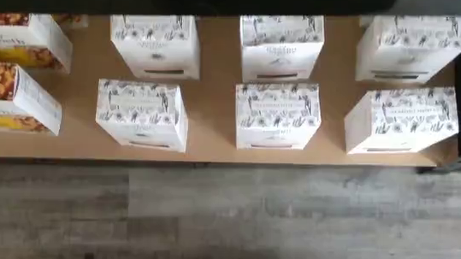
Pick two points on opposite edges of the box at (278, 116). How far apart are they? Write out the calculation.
Real size ≈ 12.0 cm
Edge pixels: (236, 116), (320, 116)
Size in pixels = 320 − 236 = 84 px
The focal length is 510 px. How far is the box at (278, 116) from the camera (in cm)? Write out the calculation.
Depth = focal length × real size / size in pixels = 510 × 12.0 / 84 = 72.9 cm
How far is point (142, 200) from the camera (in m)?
0.993
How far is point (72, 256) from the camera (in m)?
0.984
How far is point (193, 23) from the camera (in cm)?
83.9
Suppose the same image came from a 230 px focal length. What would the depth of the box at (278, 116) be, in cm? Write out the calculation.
Depth = focal length × real size / size in pixels = 230 × 12.0 / 84 = 32.9 cm
